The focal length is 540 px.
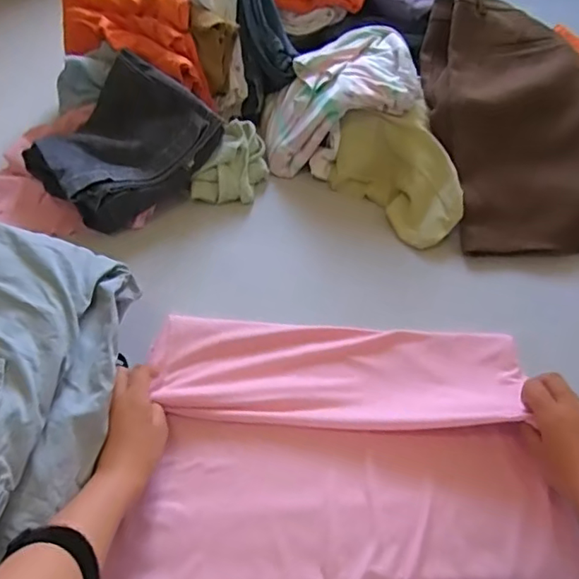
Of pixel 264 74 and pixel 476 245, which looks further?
pixel 264 74

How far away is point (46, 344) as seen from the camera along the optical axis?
478mm

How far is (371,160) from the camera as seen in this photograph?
76.6 cm

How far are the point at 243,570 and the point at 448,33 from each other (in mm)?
756

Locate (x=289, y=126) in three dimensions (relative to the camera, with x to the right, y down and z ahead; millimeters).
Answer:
(1, -238, 781)

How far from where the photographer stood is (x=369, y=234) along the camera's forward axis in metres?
0.752

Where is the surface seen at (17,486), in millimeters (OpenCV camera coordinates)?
(-217, 157, 427)

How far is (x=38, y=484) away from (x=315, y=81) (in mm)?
606

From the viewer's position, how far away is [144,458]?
19.60 inches

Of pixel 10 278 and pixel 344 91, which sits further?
pixel 344 91

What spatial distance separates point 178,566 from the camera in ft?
1.657

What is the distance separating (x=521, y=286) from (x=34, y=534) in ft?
1.960

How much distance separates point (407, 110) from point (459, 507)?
0.512m

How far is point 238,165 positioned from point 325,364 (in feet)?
1.032

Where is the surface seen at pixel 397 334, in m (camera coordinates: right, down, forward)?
(0.129, 0.054, 0.641)

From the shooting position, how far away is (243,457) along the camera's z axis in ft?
1.865

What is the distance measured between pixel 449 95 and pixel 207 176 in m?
0.359

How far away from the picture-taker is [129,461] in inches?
19.25

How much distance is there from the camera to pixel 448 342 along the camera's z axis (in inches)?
24.67

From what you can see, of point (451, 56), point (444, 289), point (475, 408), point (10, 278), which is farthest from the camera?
point (451, 56)

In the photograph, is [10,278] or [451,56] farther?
[451,56]

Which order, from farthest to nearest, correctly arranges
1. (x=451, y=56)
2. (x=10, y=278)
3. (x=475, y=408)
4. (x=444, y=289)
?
(x=451, y=56)
(x=444, y=289)
(x=475, y=408)
(x=10, y=278)

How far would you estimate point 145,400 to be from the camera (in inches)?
20.77
